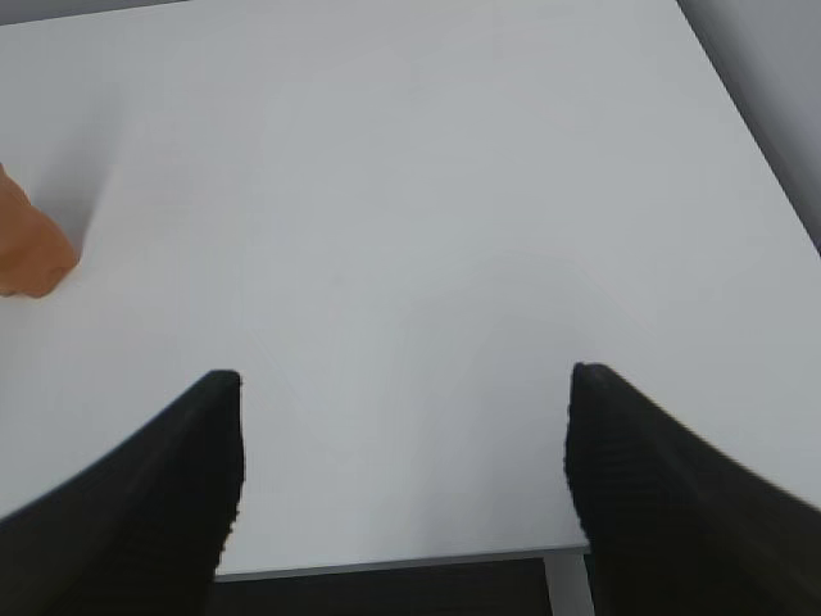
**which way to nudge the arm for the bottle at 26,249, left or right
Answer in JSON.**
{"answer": "left"}

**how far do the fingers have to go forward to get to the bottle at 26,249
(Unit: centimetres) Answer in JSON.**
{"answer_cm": 32}

